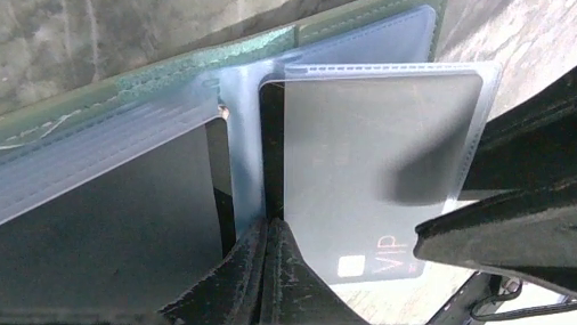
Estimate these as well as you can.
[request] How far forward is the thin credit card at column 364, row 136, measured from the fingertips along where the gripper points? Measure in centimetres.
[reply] 0.7
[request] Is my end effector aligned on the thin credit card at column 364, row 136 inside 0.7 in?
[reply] No
